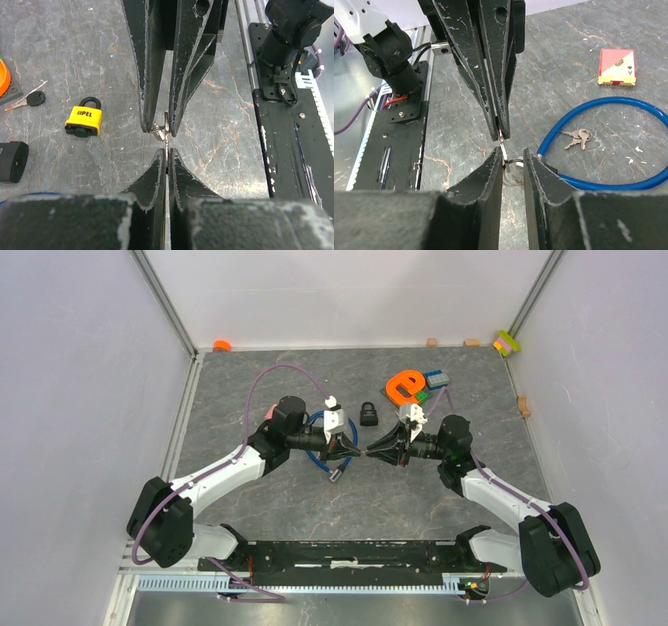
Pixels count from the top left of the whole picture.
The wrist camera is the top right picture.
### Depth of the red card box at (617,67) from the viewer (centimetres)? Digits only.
42.2

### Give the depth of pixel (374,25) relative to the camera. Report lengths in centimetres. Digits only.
39.7

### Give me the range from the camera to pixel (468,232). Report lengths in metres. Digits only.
0.055

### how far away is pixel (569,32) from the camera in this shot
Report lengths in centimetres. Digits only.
56.2

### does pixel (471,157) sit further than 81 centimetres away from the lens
no

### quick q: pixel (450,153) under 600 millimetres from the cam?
yes

